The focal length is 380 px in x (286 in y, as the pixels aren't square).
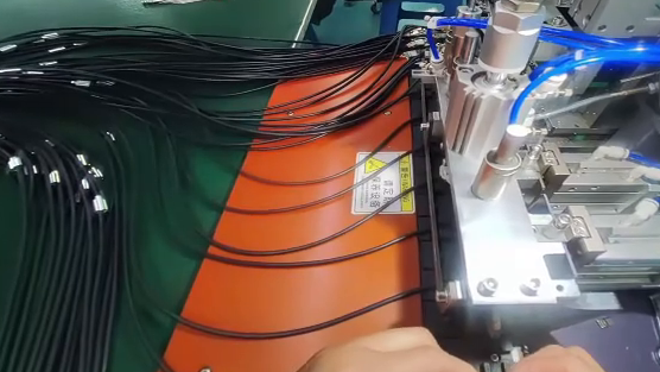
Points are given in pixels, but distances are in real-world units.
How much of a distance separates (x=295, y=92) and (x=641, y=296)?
1.489 ft

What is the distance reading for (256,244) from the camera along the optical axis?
308 mm

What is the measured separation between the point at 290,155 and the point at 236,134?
0.07 meters

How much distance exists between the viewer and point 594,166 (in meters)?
0.28

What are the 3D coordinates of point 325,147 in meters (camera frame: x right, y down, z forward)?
(-0.004, -0.047, 0.360)

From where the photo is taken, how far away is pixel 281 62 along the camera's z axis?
17.76 inches

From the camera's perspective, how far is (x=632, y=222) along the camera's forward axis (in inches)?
9.25

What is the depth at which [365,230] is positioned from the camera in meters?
0.30

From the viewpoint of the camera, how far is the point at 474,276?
0.628 ft

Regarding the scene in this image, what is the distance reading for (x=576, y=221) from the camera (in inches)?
8.92

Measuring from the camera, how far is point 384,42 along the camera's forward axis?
43.8cm

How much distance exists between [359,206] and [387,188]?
0.03 metres

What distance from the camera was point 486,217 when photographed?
0.685ft

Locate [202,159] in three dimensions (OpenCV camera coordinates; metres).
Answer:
(-0.112, -0.035, 0.374)

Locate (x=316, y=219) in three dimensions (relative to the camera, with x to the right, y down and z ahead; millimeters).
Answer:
(-8, 33, 316)
